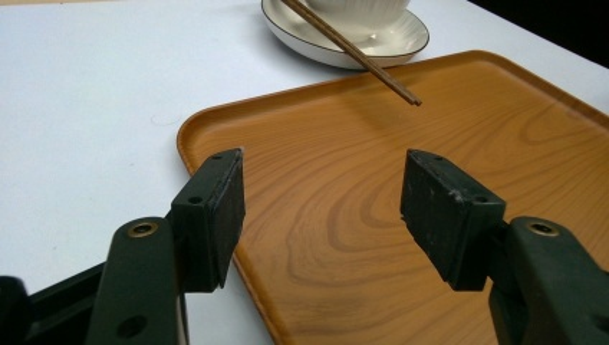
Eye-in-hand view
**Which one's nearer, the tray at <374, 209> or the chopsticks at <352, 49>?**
The nearer one is the tray.

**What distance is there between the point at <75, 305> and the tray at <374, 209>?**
Straight line: 0.157 meters.

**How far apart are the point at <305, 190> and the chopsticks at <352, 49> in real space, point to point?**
I get 0.142 meters.

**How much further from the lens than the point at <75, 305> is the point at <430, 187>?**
0.027 meters, approximately.

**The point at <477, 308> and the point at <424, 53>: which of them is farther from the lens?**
The point at <424, 53>, I'd say.

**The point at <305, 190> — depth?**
Estimated at 0.193 meters.

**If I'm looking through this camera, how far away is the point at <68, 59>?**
Approximately 0.242 meters.

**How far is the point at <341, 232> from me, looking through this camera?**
I'd estimate 0.177 meters.

